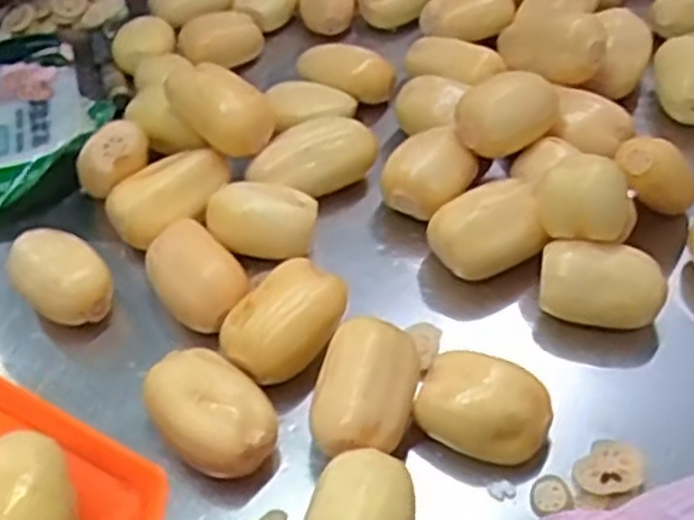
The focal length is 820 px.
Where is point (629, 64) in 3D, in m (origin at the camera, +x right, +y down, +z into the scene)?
(0.293, -0.203, 0.860)

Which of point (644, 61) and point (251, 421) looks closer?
point (251, 421)

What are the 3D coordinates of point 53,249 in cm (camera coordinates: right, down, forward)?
(-25.9, -0.9, 71.0)

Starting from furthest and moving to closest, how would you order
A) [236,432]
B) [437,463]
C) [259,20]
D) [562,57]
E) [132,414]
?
1. [259,20]
2. [562,57]
3. [132,414]
4. [437,463]
5. [236,432]

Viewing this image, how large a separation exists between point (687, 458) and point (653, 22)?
0.523 meters

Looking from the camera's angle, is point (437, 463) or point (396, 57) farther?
point (396, 57)

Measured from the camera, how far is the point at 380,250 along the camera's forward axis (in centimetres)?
77.8

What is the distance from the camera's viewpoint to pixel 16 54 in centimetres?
94.1

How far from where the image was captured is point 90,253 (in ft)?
2.343

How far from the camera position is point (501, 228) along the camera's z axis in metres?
0.701

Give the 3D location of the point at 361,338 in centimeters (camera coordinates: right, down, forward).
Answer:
(1.1, 6.0, 61.8)

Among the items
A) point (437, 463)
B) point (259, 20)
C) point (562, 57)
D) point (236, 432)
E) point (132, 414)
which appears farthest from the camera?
point (259, 20)

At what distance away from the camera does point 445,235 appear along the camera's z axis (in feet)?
2.329

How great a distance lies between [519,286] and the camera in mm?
732

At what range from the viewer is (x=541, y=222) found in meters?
0.708

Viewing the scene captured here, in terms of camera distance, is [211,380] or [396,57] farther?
[396,57]

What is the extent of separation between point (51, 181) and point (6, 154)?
0.307 ft

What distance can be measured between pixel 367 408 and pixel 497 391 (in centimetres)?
9.9

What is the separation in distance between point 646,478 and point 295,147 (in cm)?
42.6

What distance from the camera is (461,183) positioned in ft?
2.513

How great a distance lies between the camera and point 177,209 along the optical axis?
753 mm

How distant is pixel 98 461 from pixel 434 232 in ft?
1.167

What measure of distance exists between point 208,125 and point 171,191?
72 millimetres
